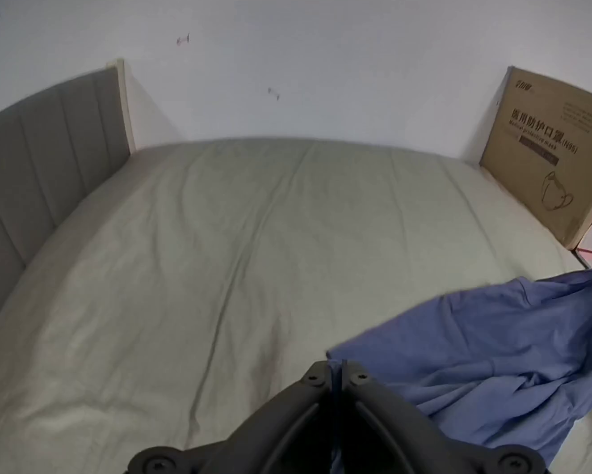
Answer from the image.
| the spot at pixel (205, 396) range from camera | 24 cm |
| depth at the spot at pixel (427, 141) | 91 cm |
| range the spot at pixel (154, 272) to the spot at pixel (427, 141) | 103 cm |
| the spot at pixel (121, 324) vs the spot at pixel (154, 272) nearer | the spot at pixel (121, 324) |
